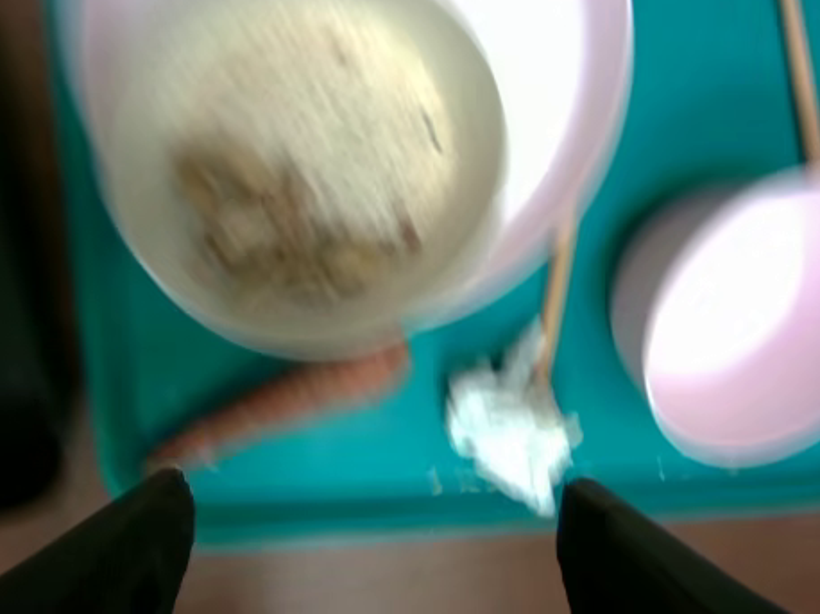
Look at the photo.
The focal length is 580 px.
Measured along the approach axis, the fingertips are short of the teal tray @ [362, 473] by 14 centimeters.
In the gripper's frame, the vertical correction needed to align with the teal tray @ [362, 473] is 13 centimeters down.
